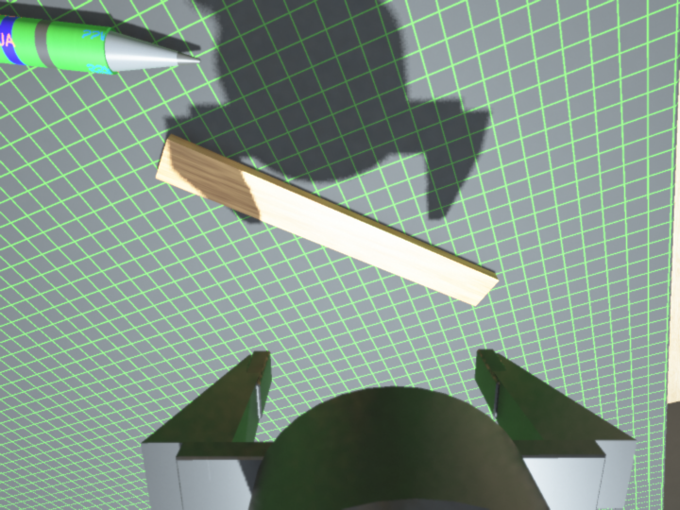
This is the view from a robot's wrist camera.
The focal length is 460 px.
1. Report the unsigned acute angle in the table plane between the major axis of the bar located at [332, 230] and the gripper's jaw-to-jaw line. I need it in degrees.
28
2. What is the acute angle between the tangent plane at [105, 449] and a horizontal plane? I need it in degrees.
0
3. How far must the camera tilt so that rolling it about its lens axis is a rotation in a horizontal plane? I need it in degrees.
37
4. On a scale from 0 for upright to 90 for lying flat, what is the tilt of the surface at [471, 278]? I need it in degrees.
90
